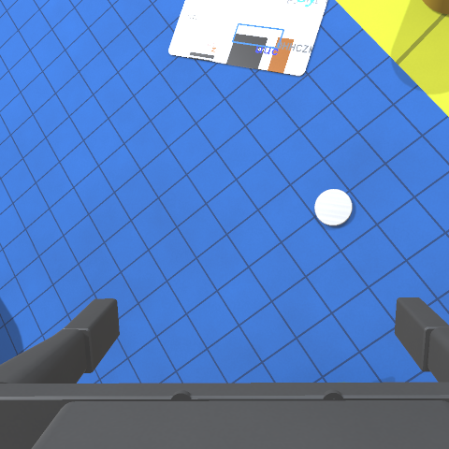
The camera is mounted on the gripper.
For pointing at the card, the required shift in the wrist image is up.
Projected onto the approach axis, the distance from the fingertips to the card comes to 9.5 centimetres.
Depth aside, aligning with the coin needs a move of 3.8 centimetres right and 3.6 centimetres up.
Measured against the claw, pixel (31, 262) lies left.
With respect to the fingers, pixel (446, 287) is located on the right.
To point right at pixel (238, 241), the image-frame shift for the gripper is up.
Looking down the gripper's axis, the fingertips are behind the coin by 4.8 centimetres.
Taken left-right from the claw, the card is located 0.4 centimetres left.
